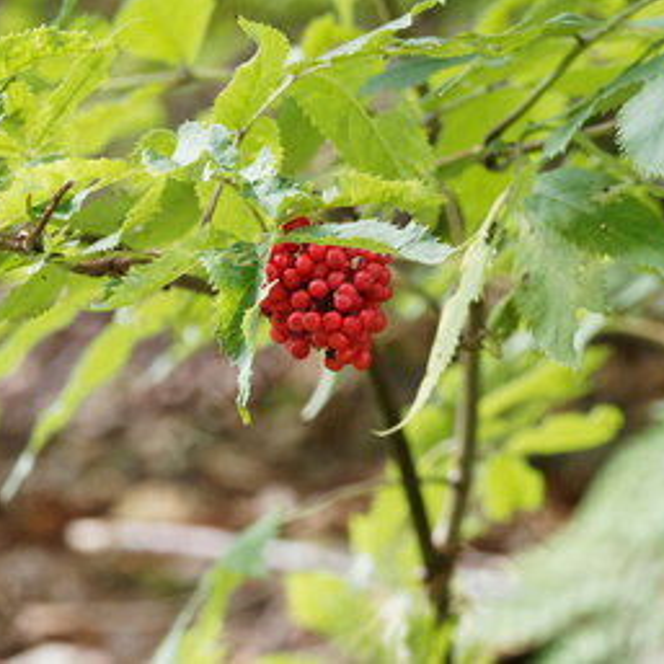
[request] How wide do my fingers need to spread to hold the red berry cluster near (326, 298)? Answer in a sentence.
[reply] A gripper closing on the red berry cluster near (326, 298) needs an opening of about 0.039 m.
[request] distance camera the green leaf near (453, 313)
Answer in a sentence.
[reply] The camera is separated from the green leaf near (453, 313) by 0.408 m.
